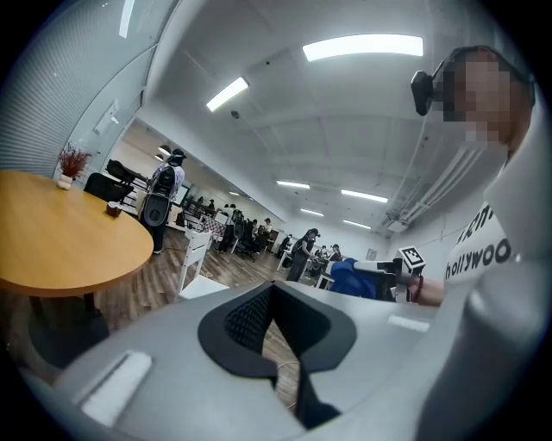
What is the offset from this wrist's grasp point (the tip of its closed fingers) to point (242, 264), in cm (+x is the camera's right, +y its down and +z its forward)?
(-77.6, 117.4, 313.0)

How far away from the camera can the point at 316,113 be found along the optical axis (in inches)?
90.92

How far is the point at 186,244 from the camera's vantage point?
2709 millimetres

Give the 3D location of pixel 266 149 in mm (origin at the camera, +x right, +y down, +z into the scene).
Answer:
(-211, -2334, 4130)

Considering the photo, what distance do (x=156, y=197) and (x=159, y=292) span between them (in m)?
1.22

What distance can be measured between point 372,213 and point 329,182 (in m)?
2.39

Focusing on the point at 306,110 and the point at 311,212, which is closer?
the point at 306,110

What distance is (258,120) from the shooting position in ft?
10.00

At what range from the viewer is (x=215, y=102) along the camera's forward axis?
6.066 ft

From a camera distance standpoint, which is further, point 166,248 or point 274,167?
point 274,167

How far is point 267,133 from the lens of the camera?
3454 mm

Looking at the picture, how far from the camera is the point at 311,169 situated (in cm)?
414.3

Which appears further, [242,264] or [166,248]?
[242,264]

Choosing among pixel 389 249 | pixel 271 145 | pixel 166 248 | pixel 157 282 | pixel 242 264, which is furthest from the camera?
pixel 389 249

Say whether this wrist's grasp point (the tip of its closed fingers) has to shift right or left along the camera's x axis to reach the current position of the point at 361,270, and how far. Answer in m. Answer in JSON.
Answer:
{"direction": "right", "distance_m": 0.204}

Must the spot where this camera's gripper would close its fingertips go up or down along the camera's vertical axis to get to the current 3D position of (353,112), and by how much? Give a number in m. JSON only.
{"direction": "up", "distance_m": 2.153}

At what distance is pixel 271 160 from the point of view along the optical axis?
4.60 metres

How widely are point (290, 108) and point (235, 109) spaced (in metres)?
1.53

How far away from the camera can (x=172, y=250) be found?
201.3 cm

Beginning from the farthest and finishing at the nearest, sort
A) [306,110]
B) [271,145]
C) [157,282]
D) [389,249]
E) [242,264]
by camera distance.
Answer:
[389,249] > [271,145] > [242,264] > [306,110] > [157,282]

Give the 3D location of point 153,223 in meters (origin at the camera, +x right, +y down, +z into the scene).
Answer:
(-1.635, 0.079, 1.438)

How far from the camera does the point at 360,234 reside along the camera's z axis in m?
5.46

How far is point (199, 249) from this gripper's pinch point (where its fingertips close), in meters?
0.97

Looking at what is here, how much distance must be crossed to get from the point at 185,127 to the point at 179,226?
2840mm

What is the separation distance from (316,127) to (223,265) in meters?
3.83

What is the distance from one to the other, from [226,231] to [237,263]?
35.36 inches

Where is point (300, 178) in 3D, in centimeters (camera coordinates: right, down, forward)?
(110.6, -154.1, 492.9)
